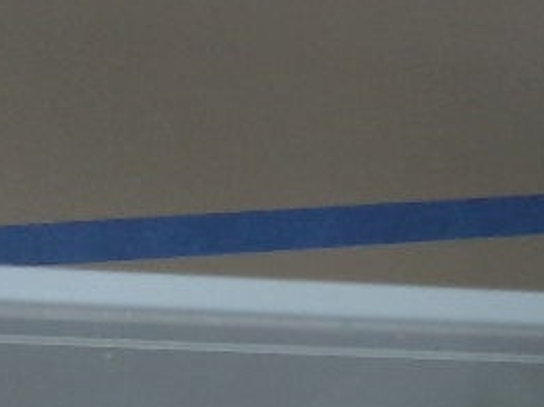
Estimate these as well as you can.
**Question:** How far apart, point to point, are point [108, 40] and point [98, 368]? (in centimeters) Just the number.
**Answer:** 7.7

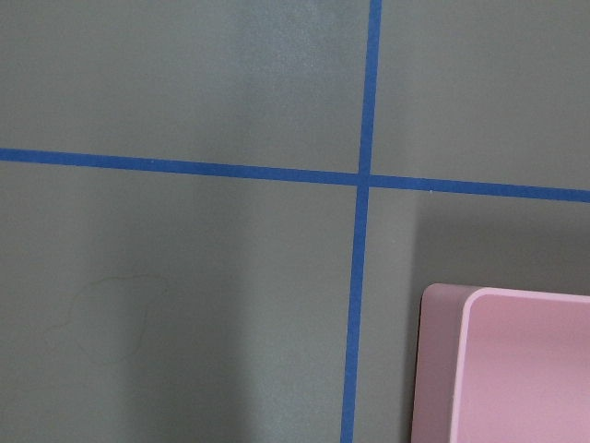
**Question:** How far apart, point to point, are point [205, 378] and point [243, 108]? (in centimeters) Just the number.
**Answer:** 22.2

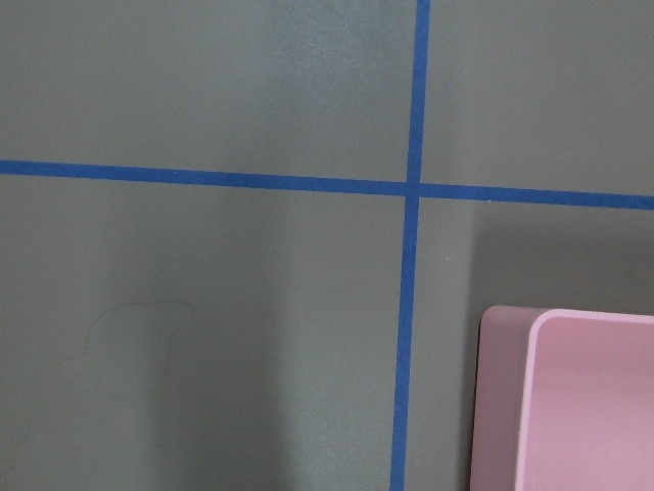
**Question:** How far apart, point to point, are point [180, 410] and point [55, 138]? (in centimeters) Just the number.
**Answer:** 21.7

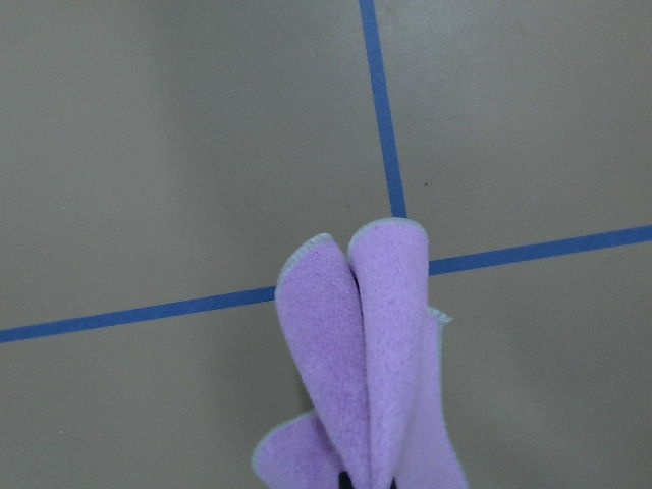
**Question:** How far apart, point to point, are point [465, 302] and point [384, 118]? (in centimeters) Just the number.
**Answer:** 13.8

